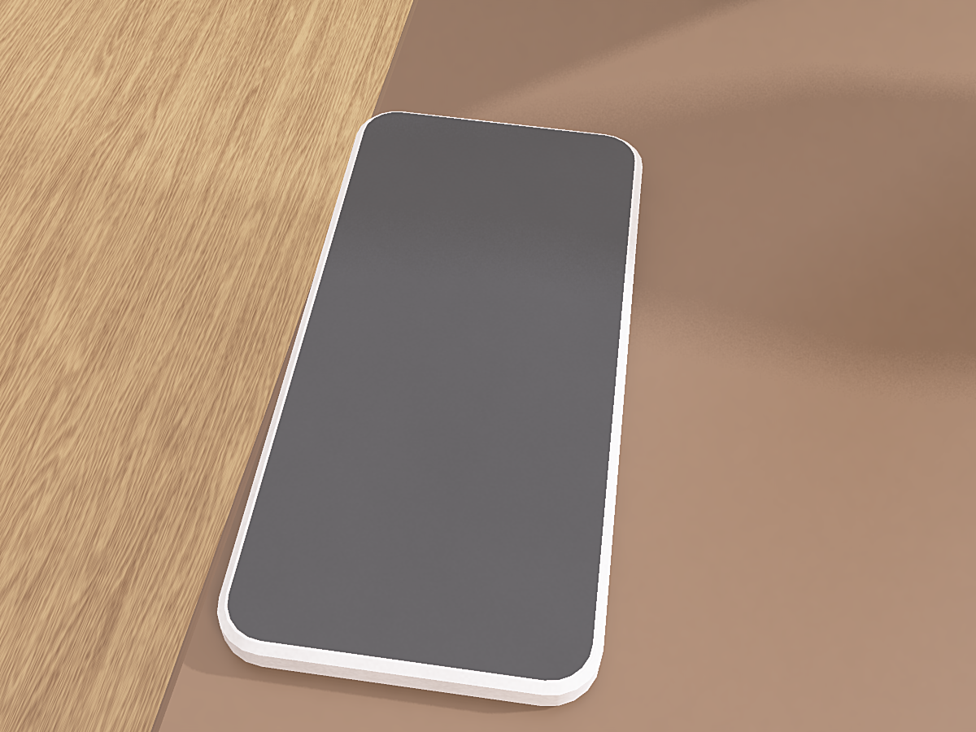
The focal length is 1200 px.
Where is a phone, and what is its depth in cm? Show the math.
Location: (450, 419)
Edges: (284, 380), (621, 426)
Apparent span = sqrt((621 - 284)^2 + (426 - 380)^2) = 340 px
Real span ≈ 6.9 cm
Depth = focal length * real span / apparent span = 1200 * 6.9 / 340 = 24.4 cm
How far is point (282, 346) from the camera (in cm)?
142.2
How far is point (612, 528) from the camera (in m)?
0.23
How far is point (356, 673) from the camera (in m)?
0.21
